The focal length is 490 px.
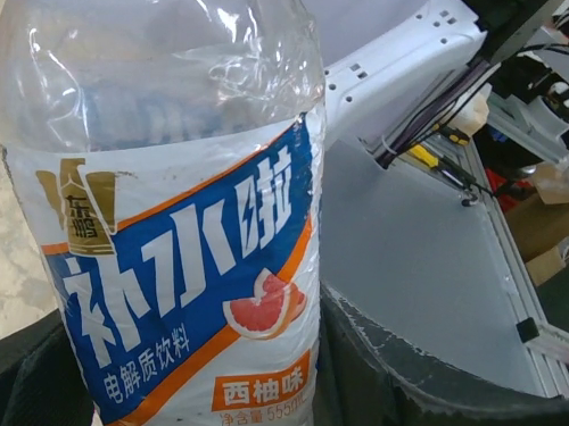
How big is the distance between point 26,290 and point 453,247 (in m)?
0.61

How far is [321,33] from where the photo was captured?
684 millimetres

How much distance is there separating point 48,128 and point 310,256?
0.05m

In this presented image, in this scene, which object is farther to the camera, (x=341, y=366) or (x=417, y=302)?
(x=417, y=302)

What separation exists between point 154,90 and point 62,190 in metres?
0.02

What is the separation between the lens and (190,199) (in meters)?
0.08

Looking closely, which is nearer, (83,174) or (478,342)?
(83,174)

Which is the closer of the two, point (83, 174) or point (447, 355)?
point (83, 174)

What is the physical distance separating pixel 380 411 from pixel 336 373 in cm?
2.8

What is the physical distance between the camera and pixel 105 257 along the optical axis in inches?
3.25

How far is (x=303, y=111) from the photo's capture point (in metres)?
0.09

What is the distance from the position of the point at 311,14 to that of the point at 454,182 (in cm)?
41.8

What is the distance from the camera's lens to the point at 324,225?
0.62m

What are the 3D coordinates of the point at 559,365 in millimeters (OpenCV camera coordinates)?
(378, 211, 714)

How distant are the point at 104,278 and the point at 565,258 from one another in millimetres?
2414

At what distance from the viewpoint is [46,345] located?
0.292 ft

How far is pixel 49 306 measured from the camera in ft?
1.19

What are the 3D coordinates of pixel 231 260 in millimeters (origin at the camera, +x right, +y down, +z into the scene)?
(-9, 8, 86)

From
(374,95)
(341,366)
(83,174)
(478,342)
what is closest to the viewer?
(83,174)

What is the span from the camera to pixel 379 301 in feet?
1.93

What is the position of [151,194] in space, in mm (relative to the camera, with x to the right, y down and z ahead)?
(-22, -3, 79)

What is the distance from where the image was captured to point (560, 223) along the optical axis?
2174 millimetres

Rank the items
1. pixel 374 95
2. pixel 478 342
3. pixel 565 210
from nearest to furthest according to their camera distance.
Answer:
pixel 374 95 → pixel 478 342 → pixel 565 210
